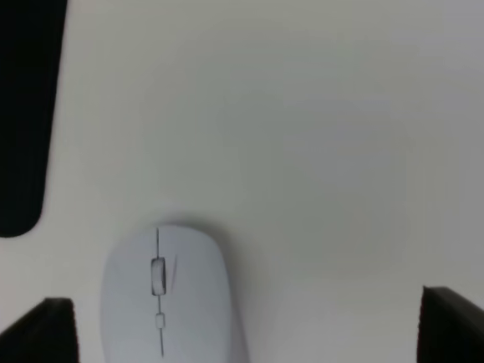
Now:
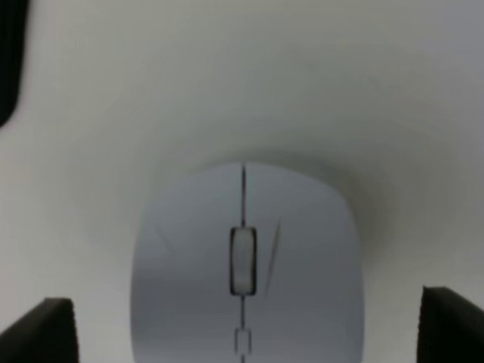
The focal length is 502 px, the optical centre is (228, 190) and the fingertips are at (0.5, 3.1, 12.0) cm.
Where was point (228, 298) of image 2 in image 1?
[151, 297]
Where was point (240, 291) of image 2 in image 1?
[157, 293]
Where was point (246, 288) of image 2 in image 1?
[160, 291]
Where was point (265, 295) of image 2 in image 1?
[171, 293]
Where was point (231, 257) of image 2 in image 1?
[151, 275]
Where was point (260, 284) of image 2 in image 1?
[168, 288]
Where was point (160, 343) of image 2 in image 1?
[115, 330]
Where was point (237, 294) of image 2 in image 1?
[155, 294]
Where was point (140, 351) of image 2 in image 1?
[104, 339]
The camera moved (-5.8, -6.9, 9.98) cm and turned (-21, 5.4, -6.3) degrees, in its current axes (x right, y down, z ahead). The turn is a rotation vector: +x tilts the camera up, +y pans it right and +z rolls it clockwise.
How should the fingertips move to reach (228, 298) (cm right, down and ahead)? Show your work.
Match in image 1: (151, 297)
Lens distortion: small
Corrected for the turn = (151, 297) rotated by (21, -5.4, 6.3) degrees = (101, 99)
Shift in y = 99 − 298 = -199 px
Pixels from centre = 99 − 190 = -91 px
Depth = (focal length × move down − pixels from centre × move ahead) ÷ shift = (502 × (-6.9) − (-91) × 9.98) ÷ (-199) = (-3463.8 − (-908.18)) ÷ (-199) = -2555.62 ÷ (-199) = 12.8 cm
Right of the camera = (x − centre x) × depth ÷ focal length = (228 − 228) × 12.8 ÷ 502 = 0.0 cm
Down from the camera = (y − centre y) × depth ÷ focal length = (298 − 190) × 12.8 ÷ 502 = 2.8 cm
From the fingertips = (right, down, depth) − fingertips = (0.0, 2.8, 12.8) − (0.5, 3.1, 12.0) = (-0.5, -0.3, 0.8) cm
Between the fingers? maybe
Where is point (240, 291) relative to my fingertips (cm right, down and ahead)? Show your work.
Match in image 1: (157, 293)
Lens distortion: small
Corrected for the turn = (157, 293) rotated by (21, -5.4, 6.3) degrees = (107, 96)
Shift in y = 96 − 291 = -195 px
Pixels from centre = 96 − 190 = -94 px
Depth = (focal length × move down − pixels from centre × move ahead) ÷ shift = (502 × (-6.9) − (-94) × 9.98) ÷ (-195) = (-3463.8 − (-938.12)) ÷ (-195) = -2525.68 ÷ (-195) = 13.0 cm
Right of the camera = (x − centre x) × depth ÷ focal length = (240 − 228) × 13.0 ÷ 502 = 0.3 cm
Down from the camera = (y − centre y) × depth ÷ focal length = (291 − 190) × 13.0 ÷ 502 = 2.6 cm
From the fingertips = (right, down, depth) − fingertips = (0.3, 2.6, 13.0) − (0.5, 3.1, 12.0) = (-0.2, -0.5, 1.0) cm
Between the fingers? maybe
